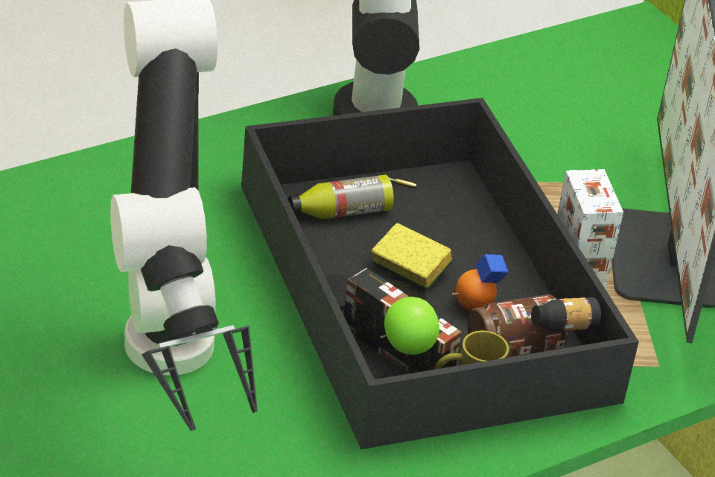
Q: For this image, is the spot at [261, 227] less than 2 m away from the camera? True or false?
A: false
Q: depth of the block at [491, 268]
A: 2.85 m
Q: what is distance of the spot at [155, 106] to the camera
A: 2.49 m
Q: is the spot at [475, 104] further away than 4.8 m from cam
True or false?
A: false
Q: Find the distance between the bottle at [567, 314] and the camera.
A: 2.75 m
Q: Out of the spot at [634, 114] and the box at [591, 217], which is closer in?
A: the box at [591, 217]
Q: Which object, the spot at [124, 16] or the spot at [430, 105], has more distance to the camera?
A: the spot at [430, 105]
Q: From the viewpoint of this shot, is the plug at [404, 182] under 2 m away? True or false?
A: false
